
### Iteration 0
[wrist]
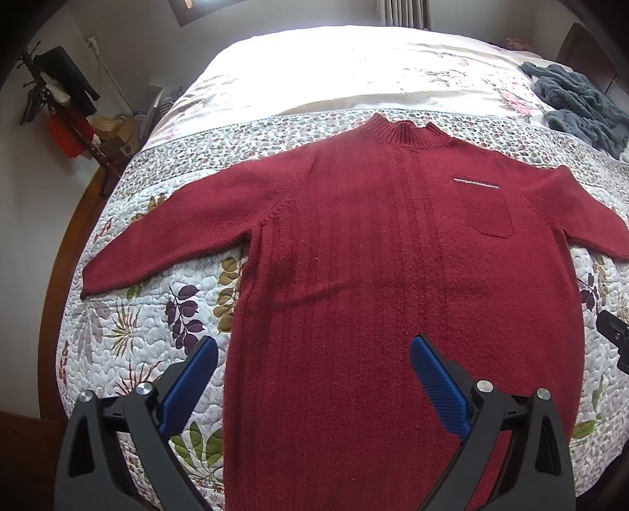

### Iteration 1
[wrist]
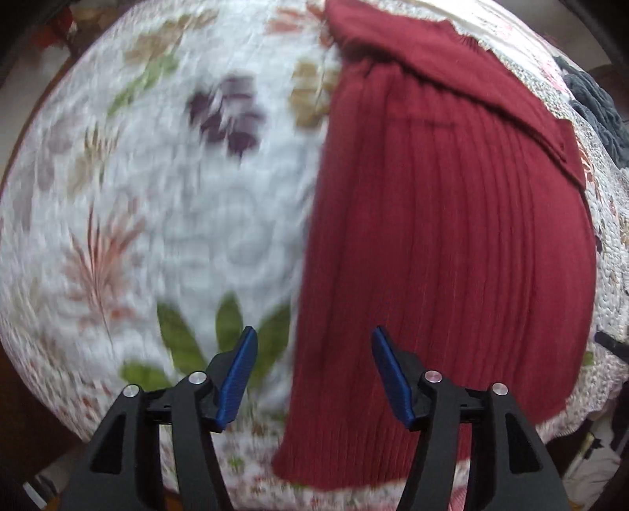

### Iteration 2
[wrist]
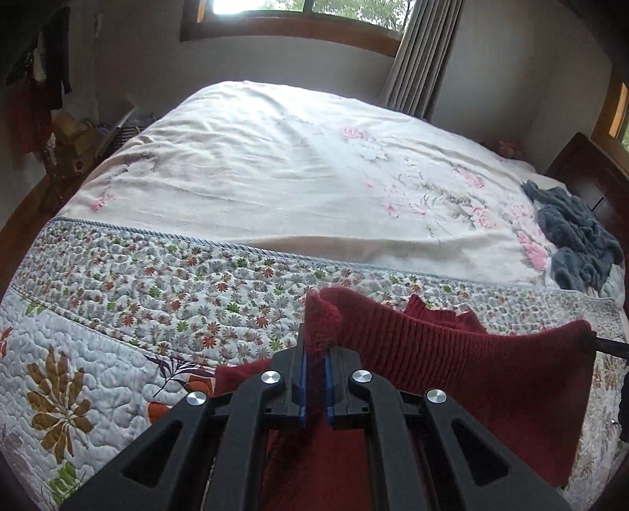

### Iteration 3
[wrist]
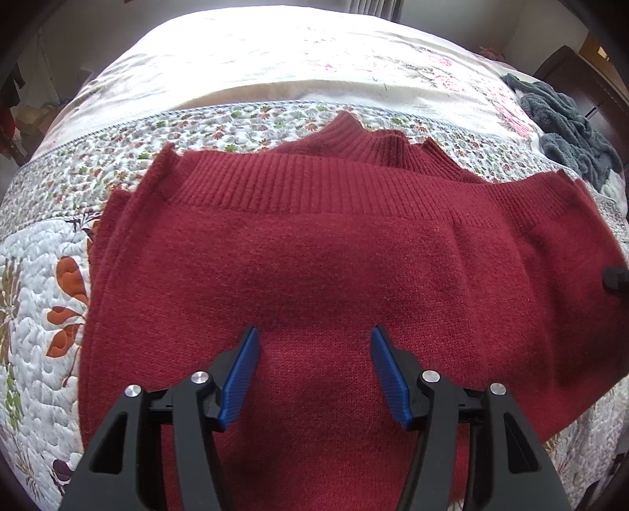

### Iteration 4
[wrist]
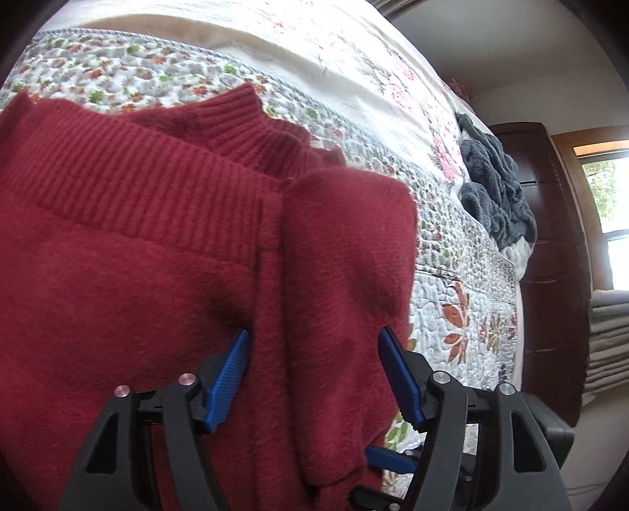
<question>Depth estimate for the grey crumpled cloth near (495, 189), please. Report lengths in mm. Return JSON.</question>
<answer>{"answer_mm": 616}</answer>
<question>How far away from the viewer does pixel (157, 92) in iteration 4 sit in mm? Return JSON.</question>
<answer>{"answer_mm": 113}</answer>
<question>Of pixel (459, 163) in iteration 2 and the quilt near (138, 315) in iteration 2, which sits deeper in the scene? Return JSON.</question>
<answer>{"answer": "pixel (459, 163) in iteration 2"}</answer>
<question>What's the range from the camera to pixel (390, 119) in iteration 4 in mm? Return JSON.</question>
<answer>{"answer_mm": 326}</answer>
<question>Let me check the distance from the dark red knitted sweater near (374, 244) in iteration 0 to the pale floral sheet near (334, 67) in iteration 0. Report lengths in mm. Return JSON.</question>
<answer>{"answer_mm": 616}</answer>
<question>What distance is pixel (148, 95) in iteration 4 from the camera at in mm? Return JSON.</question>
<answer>{"answer_mm": 109}</answer>
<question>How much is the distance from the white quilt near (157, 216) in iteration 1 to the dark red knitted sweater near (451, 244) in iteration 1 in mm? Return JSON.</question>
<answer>{"answer_mm": 205}</answer>
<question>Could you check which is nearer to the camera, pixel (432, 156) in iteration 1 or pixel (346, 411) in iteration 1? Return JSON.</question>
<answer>{"answer": "pixel (346, 411) in iteration 1"}</answer>
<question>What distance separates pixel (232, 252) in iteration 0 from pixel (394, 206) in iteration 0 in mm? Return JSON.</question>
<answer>{"answer_mm": 218}</answer>
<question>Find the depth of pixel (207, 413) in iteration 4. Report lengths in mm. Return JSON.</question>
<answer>{"answer_mm": 63}</answer>
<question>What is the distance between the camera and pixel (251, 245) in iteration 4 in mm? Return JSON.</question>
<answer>{"answer_mm": 128}</answer>
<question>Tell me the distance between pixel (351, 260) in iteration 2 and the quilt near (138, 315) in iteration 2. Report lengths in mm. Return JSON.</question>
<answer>{"answer_mm": 275}</answer>
